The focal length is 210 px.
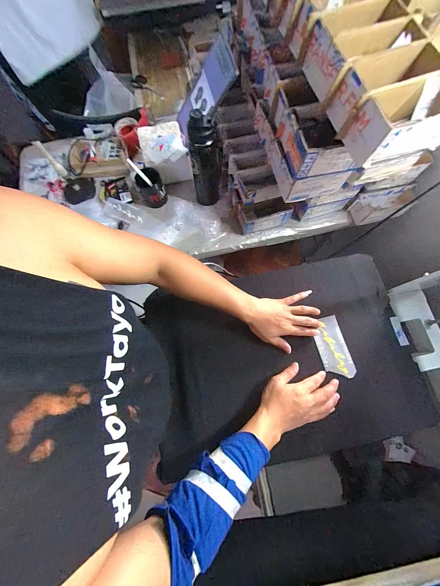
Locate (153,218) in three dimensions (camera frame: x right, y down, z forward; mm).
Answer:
(-240, -271, 771)

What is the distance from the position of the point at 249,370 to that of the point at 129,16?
5.751 feet

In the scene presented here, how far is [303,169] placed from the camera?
467mm

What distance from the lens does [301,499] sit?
514mm

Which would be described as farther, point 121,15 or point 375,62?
point 121,15

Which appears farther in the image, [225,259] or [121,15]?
[121,15]

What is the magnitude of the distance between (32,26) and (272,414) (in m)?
1.711

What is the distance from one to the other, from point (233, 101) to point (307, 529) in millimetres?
1161

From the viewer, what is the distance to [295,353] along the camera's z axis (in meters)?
0.489

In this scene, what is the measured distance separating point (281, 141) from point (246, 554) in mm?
908

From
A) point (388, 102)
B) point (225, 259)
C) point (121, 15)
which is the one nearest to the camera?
point (388, 102)

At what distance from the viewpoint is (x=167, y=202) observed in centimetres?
78.0

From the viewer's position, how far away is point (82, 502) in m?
0.175

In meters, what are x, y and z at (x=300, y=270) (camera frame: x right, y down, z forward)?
(0.213, -0.061, 0.566)

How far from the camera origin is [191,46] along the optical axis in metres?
1.288

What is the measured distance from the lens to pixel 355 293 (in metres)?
0.546

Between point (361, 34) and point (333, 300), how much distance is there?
1.673 ft

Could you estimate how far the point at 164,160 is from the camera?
69.0 cm

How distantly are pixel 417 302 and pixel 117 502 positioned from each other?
2.766 ft

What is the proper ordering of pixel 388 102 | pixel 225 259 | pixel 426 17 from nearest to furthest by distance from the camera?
pixel 388 102 → pixel 426 17 → pixel 225 259

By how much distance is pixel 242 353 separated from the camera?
1.638 ft

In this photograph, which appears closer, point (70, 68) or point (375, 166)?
point (375, 166)

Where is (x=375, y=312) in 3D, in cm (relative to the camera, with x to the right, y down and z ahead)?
(39.6, 4.9, 54.1)
